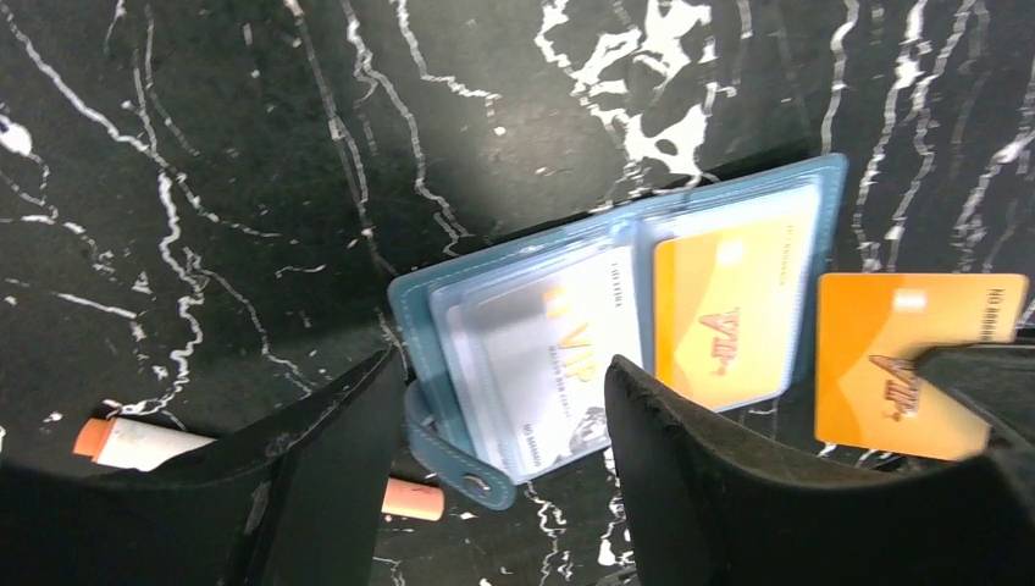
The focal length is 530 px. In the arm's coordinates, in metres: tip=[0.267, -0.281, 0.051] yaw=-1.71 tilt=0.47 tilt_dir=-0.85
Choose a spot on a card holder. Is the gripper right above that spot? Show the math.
Card holder: at (519, 316)
Spot straight below the gripper: (478, 321)
Gap right in the image ≈ 0.013 m
Gap up in the image ≈ 0.000 m
Image right, in the arm's axes = (cos(yaw), sin(yaw)) = (cos(-1.71), sin(-1.71)) = (-0.139, -0.990)
Image up, in the arm's axes = (-sin(yaw), cos(yaw)) = (0.990, -0.139)
Move = gap right · image right + gap up · image up = 0.013 · (-0.139, -0.990) + 0.000 · (0.990, -0.139) = (-0.002, -0.013) m
New position = tip + move = (0.267, -0.281) + (-0.002, -0.013) = (0.265, -0.294) m
Distance to move = √((-0.002)² + (-0.013)²) = 0.013 m
Lined up (within 0.02 m)? 0.013 < 0.02, so yes
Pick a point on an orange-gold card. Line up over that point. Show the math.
Orange-gold card: at (892, 314)
Spot straight below the gripper: (478, 321)
Gap right in the image ≈ 0.139 m
Gap up in the image ≈ -0.005 m
Image right, in the arm's axes = (cos(yaw), sin(yaw)) = (cos(-1.71), sin(-1.71)) = (-0.139, -0.990)
Image up, in the arm's axes = (-sin(yaw), cos(yaw)) = (0.990, -0.139)
Move = gap right · image right + gap up · image up = 0.139 · (-0.139, -0.990) + (-0.005) · (0.990, -0.139) = (-0.024, -0.137) m
New position = tip + move = (0.267, -0.281) + (-0.024, -0.137) = (0.243, -0.418) m
Distance to move = √((-0.024)² + (-0.137)²) = 0.139 m
Lined up to begin with (within 0.02 m)? 0.139 ≥ 0.02, so no
